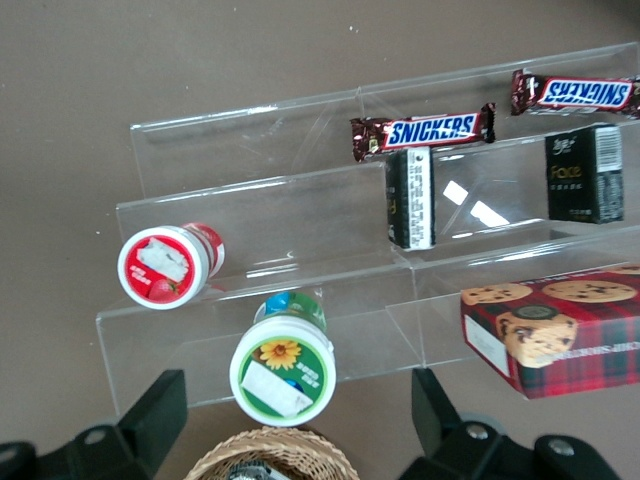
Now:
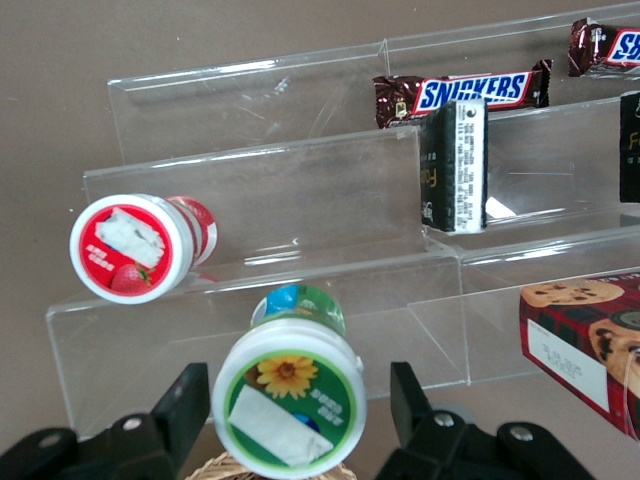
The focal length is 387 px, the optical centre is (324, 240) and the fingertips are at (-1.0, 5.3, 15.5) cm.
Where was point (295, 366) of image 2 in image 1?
[286, 347]
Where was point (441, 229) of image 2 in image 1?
[400, 246]
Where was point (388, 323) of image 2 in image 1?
[360, 321]
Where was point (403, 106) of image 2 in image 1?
[375, 142]
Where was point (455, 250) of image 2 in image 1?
[411, 262]
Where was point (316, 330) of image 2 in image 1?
[300, 323]
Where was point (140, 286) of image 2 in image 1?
[170, 296]
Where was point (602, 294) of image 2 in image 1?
[515, 294]
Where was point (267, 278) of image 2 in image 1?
[265, 287]
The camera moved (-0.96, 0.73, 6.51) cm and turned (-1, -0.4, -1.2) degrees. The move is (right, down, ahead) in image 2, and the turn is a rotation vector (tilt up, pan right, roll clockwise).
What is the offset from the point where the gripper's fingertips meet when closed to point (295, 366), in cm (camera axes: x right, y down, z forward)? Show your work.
In image 1: (286, 347)
Lens distortion: small
Without the rotation = (286, 347) rotated by (1, 0.4, 1.2) degrees = (287, 339)
Parallax in y = 339 − 366 = -27 px
Pixels from centre = 339 − 240 = 99 px
Depth = (focal length × move down − pixels from centre × move ahead) / parallax = (387 × 0.73 − 99 × 6.51) / (-27) = (282.51 − 644.49) / (-27) = -361.98 / (-27) = 13.4 cm
Right of the camera = (x − centre x) × depth / focal length = (295 − 324) × 13.4 / 387 = -1.0 cm
Down from the camera = (y − centre y) × depth / focal length = (366 − 240) × 13.4 / 387 = 4.4 cm
Offset = (right, down, depth) − fingertips = (-1.0, 4.4, 13.4) − (-1.0, 5.3, 15.5) = (0.0, -0.9, -2.1) cm
Between the fingers? maybe
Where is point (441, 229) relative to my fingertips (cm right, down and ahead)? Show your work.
In image 1: (400, 246)
Lens distortion: small
Without the rotation = (400, 246) rotated by (1, 0.4, 1.2) degrees = (403, 241)
Parallax in x = 403 − 441 = -38 px
Pixels from centre = 403 − 324 = 79 px
Depth = (focal length × move right − pixels from centre × move ahead) / parallax = (387 × (-0.96) − 79 × 6.51) / (-38) = (-371.52 − 514.29) / (-38) = -885.81 / (-38) = 23.3 cm
Right of the camera = (x − centre x) × depth / focal length = (441 − 324) × 23.3 / 387 = 7.0 cm
Down from the camera = (y − centre y) × depth / focal length = (229 − 240) × 23.3 / 387 = -0.7 cm
Offset = (right, down, depth) − fingertips = (7.0, -0.7, 23.3) − (-1.0, 5.3, 15.5) = (8.0, -6.0, 7.8) cm
Between the fingers? no
